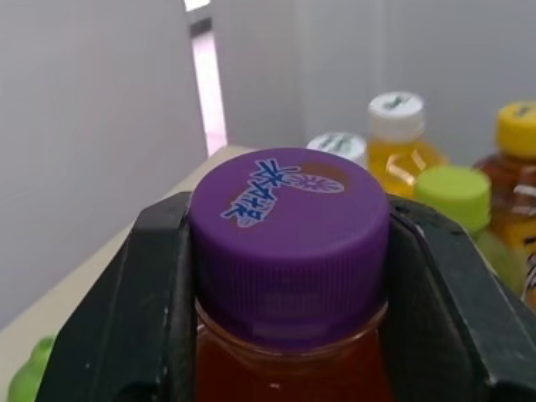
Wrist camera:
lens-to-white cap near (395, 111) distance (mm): 293
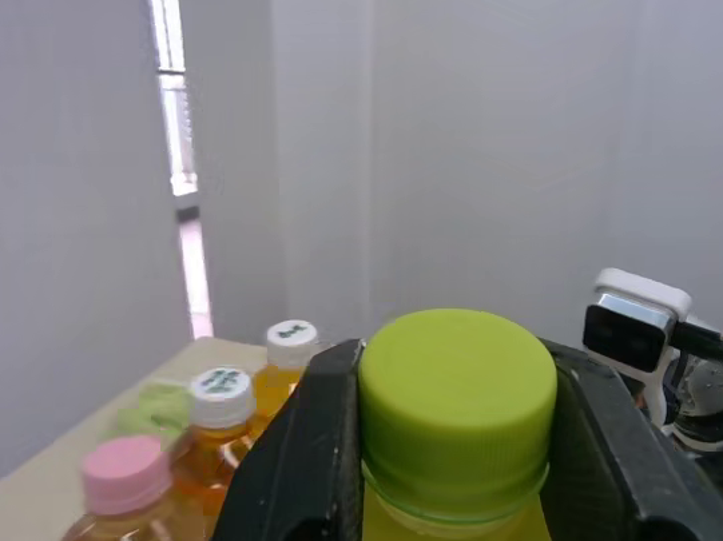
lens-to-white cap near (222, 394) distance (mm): 248
